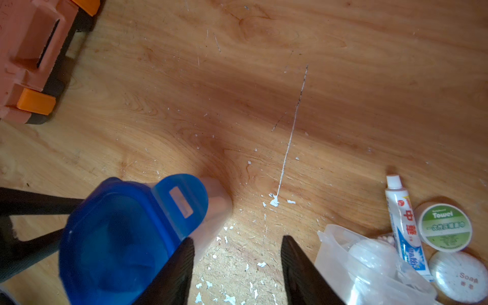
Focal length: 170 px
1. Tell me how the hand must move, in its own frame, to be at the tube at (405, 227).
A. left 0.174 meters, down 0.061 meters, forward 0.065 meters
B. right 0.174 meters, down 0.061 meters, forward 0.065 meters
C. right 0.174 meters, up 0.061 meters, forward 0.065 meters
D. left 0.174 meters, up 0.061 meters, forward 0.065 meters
B
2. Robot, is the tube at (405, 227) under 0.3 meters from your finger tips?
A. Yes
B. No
A
